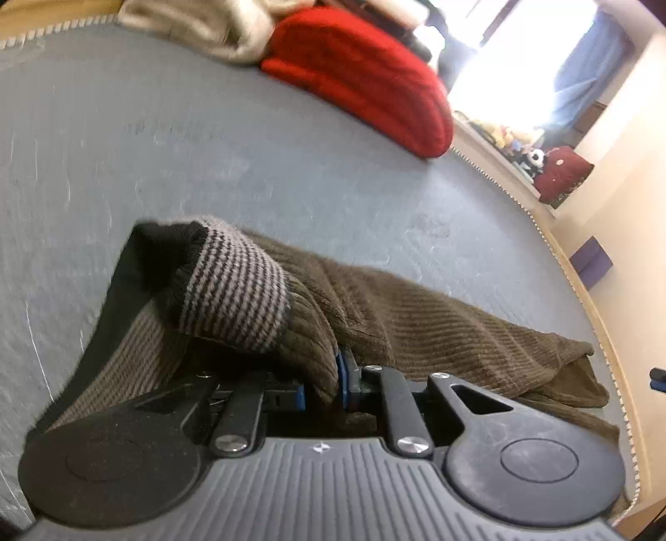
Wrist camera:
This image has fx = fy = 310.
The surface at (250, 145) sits 41 cm from the camera.
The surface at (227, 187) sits 32 cm from the camera.
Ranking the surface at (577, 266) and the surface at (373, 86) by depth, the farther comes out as the surface at (577, 266).
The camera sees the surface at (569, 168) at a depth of 139 cm.
